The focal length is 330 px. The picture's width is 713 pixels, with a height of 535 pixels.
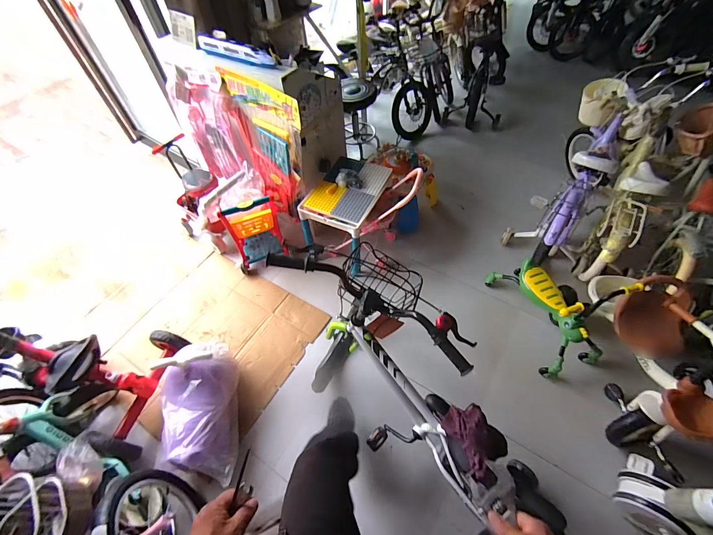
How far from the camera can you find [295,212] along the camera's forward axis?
1.70m

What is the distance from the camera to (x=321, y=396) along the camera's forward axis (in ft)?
4.74

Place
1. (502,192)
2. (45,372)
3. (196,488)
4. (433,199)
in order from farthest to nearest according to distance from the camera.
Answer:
(502,192) > (433,199) > (45,372) > (196,488)

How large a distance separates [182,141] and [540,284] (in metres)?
1.86

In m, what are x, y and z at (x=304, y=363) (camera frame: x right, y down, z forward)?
(-0.239, 0.446, 1.524)

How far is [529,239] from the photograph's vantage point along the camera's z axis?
172.5 cm

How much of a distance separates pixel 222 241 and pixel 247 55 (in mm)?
951

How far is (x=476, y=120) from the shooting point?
2.36 m

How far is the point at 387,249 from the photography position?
186.3 cm

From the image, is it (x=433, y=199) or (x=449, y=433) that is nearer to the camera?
(x=449, y=433)

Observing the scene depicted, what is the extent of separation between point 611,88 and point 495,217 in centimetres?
75.1

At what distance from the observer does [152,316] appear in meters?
1.67

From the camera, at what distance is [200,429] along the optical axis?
120.2 cm

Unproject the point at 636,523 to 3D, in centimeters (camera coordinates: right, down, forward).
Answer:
(90.8, 82.9, 106.7)

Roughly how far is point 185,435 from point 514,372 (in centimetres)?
132.1

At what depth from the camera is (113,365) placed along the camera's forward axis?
4.873 ft

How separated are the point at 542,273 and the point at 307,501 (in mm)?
1281

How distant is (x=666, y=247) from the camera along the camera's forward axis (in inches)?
57.18

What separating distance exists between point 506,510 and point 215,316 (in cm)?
151.7

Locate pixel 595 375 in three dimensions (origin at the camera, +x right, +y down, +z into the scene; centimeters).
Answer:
(101.5, 45.8, 139.4)

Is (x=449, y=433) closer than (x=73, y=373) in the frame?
Yes

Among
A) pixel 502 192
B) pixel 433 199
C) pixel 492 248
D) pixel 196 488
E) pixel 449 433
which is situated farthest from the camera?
pixel 502 192
